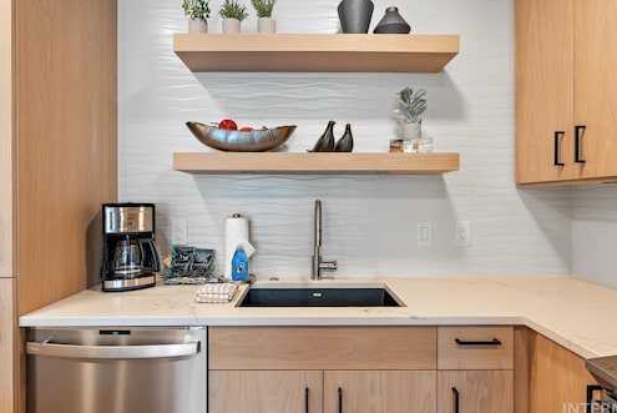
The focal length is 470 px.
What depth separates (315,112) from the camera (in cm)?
216

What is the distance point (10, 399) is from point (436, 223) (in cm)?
177

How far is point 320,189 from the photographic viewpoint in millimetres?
2170

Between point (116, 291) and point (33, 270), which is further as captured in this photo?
point (116, 291)

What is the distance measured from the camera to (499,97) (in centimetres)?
217

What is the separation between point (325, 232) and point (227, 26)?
38.9 inches

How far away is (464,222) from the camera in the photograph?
218 cm

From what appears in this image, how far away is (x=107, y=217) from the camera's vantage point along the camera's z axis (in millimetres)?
1810

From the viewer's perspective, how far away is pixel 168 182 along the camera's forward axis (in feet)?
7.12

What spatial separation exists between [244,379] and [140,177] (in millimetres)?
1126

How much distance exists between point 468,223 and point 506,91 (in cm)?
64

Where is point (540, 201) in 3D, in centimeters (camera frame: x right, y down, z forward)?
(108, -2, 218)

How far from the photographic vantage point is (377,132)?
2.16 m

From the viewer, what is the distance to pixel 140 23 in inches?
85.0

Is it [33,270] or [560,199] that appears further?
[560,199]

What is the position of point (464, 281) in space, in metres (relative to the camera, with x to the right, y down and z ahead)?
(0.70, 0.33, 2.08)

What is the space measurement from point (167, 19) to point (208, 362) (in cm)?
156

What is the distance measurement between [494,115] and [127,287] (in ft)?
5.87

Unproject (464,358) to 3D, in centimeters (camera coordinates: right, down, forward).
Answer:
(50, 49, 151)

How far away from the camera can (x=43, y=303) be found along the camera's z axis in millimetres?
1594

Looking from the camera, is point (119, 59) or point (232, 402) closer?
point (232, 402)
